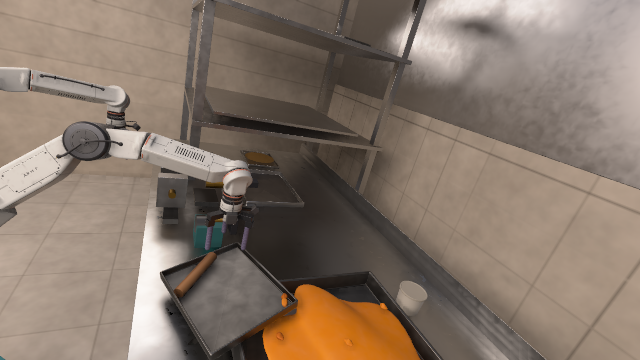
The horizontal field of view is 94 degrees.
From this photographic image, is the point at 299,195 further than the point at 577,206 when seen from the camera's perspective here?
Yes

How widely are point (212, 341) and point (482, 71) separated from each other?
2.299 meters

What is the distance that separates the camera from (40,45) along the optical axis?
282.0 cm

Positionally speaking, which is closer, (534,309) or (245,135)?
(534,309)

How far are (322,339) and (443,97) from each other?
6.961ft

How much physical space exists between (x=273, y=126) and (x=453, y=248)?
5.292 ft

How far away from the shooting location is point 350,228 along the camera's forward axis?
195.4 centimetres

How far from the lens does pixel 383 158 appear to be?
9.860 feet

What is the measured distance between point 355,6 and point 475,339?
3.869 meters

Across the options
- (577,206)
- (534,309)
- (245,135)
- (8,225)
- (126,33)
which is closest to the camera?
(577,206)

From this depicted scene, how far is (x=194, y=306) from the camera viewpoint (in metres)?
1.010

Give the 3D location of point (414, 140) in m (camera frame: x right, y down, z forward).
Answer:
(0.831, -0.347, 2.651)

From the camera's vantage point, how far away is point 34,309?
181.8 cm

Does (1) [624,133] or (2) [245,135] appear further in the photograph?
(2) [245,135]

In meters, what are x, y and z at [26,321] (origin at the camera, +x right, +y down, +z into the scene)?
(-1.695, 0.817, 1.741)

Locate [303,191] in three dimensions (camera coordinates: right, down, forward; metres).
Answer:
(-0.127, 0.089, 2.322)

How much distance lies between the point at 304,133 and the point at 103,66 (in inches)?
93.40

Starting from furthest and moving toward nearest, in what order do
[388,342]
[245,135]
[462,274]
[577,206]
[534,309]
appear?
1. [245,135]
2. [462,274]
3. [534,309]
4. [577,206]
5. [388,342]

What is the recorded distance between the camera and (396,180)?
9.251 ft

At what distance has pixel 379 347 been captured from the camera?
979 millimetres

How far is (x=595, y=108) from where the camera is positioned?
1565 millimetres

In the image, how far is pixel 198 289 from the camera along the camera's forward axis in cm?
107.8

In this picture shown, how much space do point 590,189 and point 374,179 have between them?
5.804 feet
